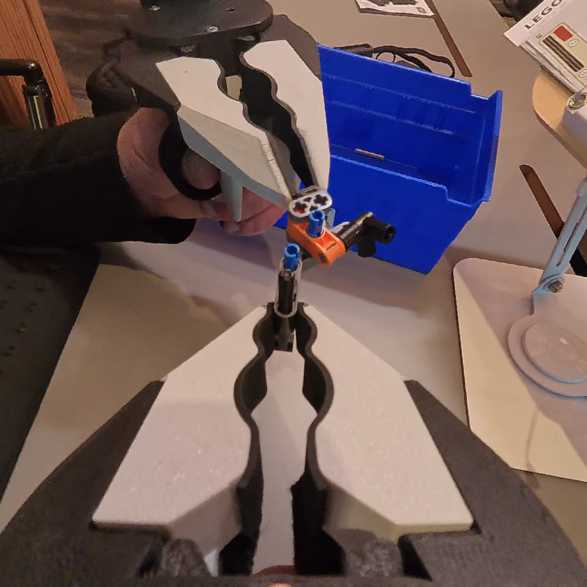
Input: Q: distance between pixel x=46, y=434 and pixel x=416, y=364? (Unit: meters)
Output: 0.301 meters.
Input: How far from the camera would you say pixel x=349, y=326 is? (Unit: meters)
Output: 0.358 meters.
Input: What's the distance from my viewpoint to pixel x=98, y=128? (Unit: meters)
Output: 0.317 meters.
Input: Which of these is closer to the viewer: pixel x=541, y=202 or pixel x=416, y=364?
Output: Pixel x=416, y=364.
